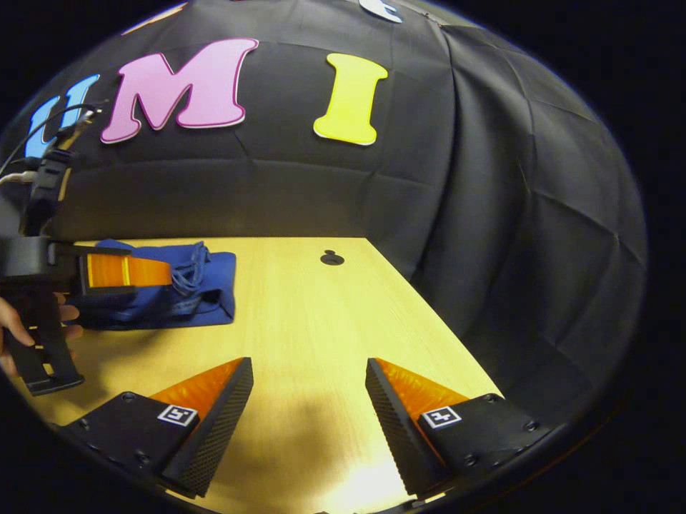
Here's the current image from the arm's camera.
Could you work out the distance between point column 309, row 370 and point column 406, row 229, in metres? Straight line: 0.557 m.
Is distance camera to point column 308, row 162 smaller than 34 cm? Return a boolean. false
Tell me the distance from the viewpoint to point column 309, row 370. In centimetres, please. I'd estimate 24.5 cm.
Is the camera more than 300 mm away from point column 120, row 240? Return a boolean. true
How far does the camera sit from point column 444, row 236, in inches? 27.2 in.
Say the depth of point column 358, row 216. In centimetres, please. 60.6 cm.
